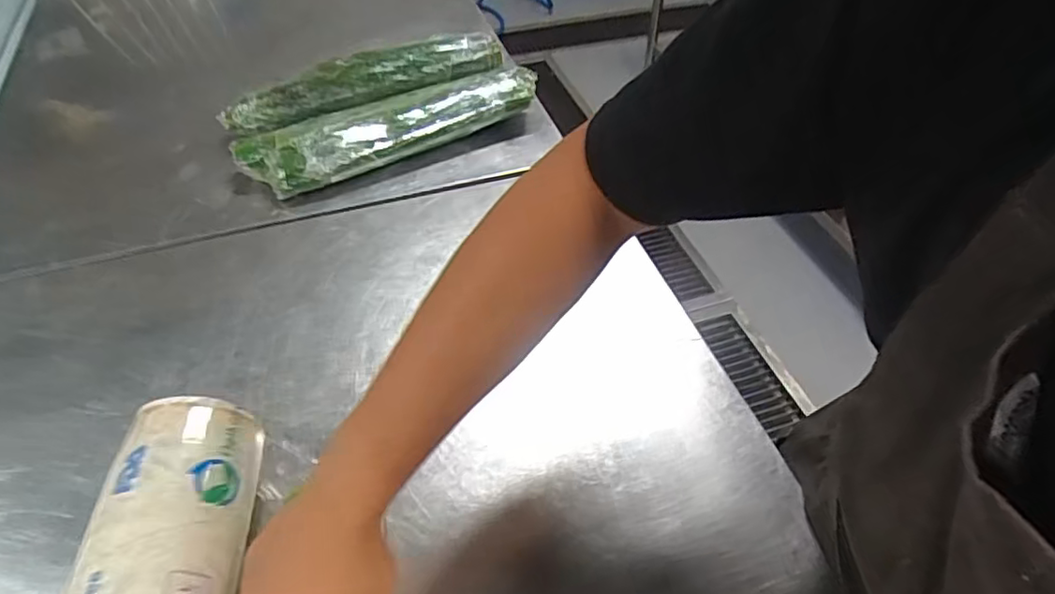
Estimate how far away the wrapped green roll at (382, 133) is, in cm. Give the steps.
Endpoints: (239, 169), (536, 86)
True size: about 37.9 cm
Size in pixels = sqrt((536 - 239)^2 + (169 - 86)^2) = 308 px
Focal length: about 620 px
Depth = focal length * true size / size in pixels = 620 * 37.9 / 308 = 76.3 cm
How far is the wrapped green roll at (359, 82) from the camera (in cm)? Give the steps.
Endpoints: (217, 118), (496, 41)
True size: about 36.9 cm
Size in pixels = sqrt((496 - 217)^2 + (118 - 41)^2) = 289 px
Depth = focal length * true size / size in pixels = 620 * 36.9 / 289 = 79.2 cm
